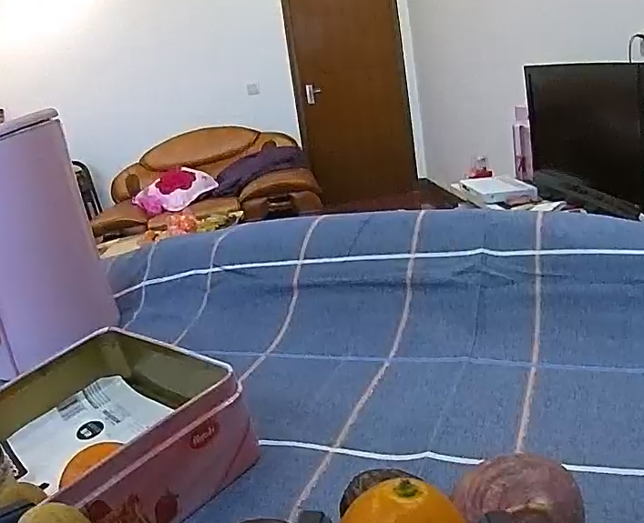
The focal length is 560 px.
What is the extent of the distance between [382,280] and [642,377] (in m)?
0.189

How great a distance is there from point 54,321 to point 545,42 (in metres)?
2.254

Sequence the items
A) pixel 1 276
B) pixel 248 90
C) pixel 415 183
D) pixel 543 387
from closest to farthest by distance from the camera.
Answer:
pixel 543 387 < pixel 1 276 < pixel 248 90 < pixel 415 183

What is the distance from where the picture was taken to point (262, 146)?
12.879ft

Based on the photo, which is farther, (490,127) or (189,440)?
(490,127)

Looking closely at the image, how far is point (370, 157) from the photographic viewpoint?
14.573ft

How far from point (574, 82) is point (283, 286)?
1.623 m

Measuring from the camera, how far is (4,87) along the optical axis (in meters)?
3.961

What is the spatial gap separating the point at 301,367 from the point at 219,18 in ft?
14.004

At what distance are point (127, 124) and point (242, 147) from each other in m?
1.043

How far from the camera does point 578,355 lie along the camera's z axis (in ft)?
0.990

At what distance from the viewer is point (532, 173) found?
221.1cm

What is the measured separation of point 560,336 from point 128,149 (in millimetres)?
4332

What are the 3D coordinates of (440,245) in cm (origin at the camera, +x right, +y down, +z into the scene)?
(8.3, -1.3, 39.0)

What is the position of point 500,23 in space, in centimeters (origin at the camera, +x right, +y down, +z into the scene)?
(82.6, -122.8, 251.9)

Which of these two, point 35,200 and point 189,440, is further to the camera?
point 35,200

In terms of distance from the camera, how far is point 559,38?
1.988 metres

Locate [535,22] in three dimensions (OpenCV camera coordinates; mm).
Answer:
(867, -1088, 2165)

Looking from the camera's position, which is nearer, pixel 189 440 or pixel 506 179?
pixel 189 440

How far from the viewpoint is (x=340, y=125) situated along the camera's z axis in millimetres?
4345

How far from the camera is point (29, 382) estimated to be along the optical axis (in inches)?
12.45

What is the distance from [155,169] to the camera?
12.479 feet

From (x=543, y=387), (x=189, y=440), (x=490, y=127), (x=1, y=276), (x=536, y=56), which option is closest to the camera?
(x=189, y=440)
